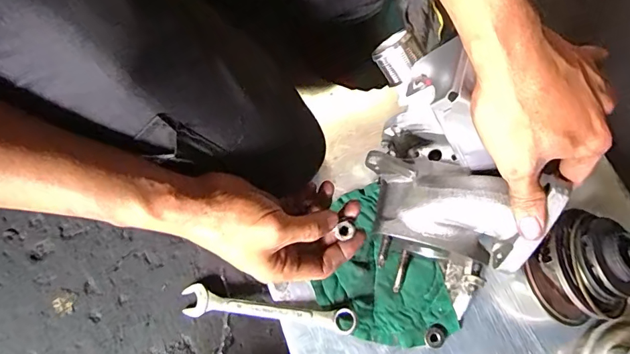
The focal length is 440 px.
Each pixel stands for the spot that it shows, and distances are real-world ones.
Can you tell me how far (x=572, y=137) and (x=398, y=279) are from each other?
246 mm

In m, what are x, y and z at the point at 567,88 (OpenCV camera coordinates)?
(0.154, -0.054, 0.269)

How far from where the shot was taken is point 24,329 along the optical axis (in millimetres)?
496

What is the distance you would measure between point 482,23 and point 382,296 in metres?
0.307

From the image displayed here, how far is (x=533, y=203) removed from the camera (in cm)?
31.5

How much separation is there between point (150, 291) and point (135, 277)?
0.98 inches

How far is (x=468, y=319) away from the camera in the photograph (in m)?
0.467

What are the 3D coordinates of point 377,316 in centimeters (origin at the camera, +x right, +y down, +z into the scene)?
(6.6, 14.7, 46.4)

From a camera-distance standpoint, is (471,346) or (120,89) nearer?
(120,89)

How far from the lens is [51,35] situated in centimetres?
29.2

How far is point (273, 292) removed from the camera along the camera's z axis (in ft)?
1.590

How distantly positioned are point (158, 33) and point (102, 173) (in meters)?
0.115

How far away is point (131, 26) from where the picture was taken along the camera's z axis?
1.055ft

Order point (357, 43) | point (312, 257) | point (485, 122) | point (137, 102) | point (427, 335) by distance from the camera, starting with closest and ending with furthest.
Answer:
1. point (485, 122)
2. point (137, 102)
3. point (312, 257)
4. point (427, 335)
5. point (357, 43)

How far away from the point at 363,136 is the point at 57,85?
1.097ft

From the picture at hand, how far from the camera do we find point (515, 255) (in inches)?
13.44

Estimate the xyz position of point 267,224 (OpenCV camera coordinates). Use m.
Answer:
(-0.035, 0.036, 0.331)

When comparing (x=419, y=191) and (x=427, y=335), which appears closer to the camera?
(x=419, y=191)

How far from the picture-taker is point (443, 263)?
47.7 centimetres

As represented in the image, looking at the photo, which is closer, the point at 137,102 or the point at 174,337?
the point at 137,102

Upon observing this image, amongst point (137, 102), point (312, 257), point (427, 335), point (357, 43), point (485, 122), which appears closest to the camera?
point (485, 122)

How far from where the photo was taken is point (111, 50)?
0.303 meters

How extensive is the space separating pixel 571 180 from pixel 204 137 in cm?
28.1
